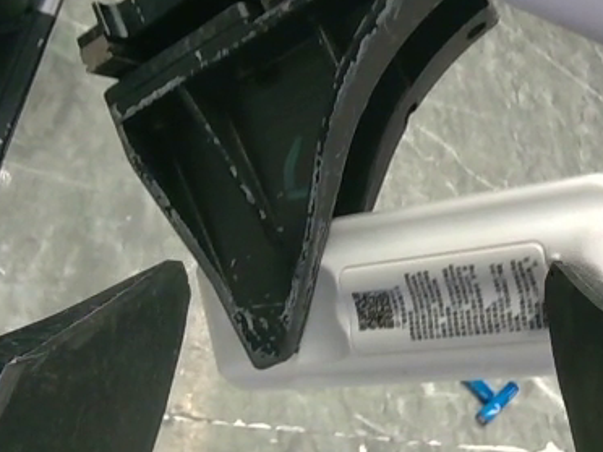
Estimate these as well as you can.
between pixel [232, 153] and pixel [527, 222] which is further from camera Pixel [232, 153], I'd say.
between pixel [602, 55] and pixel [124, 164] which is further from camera Pixel [602, 55], I'd say.
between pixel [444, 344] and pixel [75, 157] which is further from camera Pixel [75, 157], I'd say.
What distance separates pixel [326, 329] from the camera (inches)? About 7.0 inches.
